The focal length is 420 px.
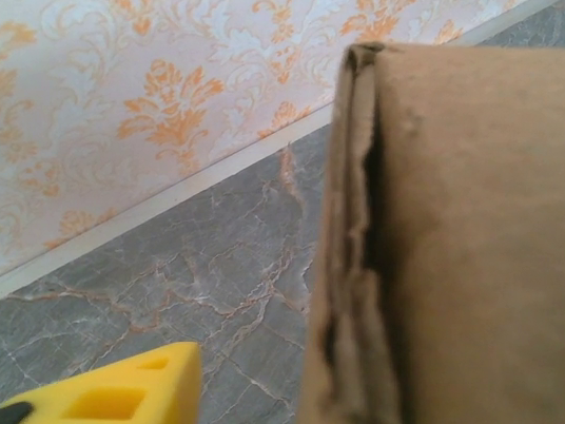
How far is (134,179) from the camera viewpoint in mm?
227

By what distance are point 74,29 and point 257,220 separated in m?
0.119

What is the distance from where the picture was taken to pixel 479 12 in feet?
1.042

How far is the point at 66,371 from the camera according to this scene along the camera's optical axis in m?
0.175

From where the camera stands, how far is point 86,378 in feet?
0.231

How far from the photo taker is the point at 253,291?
195mm

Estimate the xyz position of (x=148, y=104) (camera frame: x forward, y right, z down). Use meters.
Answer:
(0.200, -0.066, -0.053)

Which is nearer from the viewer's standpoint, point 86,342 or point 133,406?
point 133,406

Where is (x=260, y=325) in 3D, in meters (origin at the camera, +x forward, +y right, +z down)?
(0.186, -0.010, 0.051)

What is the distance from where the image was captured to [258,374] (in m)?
0.175

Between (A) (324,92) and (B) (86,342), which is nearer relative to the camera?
(B) (86,342)

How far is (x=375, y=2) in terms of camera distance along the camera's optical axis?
245mm

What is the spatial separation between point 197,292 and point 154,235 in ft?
0.134

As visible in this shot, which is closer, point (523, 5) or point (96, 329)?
point (96, 329)

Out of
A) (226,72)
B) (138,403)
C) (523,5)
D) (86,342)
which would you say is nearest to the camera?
(138,403)

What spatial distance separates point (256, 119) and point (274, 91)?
0.020m

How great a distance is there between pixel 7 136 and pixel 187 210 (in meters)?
0.089

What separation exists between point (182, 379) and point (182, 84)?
16.1 centimetres

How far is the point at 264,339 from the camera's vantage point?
18.3 cm

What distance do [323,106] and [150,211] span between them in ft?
0.415

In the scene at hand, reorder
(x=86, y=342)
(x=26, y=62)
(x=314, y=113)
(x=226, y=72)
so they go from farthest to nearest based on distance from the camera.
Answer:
(x=314, y=113) > (x=226, y=72) > (x=86, y=342) > (x=26, y=62)

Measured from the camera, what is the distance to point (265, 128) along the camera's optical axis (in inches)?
10.29

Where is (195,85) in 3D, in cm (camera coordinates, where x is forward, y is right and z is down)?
(20.9, -4.5, -6.5)
